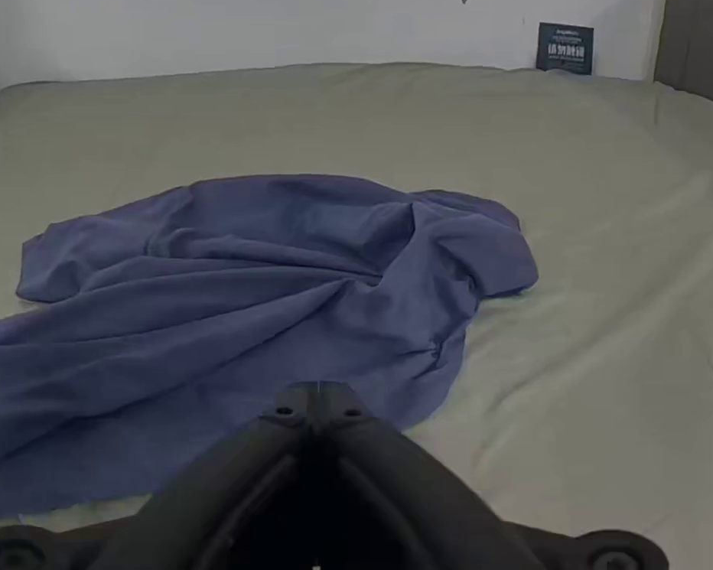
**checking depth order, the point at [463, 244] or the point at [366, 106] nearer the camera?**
The point at [463, 244]

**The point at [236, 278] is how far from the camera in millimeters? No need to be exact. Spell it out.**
Three hundred sixty-four millimetres

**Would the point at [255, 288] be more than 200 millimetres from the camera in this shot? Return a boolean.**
True

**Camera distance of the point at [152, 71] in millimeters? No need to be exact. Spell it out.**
One thousand fifty-three millimetres

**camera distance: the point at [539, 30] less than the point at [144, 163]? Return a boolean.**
False

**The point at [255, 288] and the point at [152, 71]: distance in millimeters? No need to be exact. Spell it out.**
One thousand forty-seven millimetres

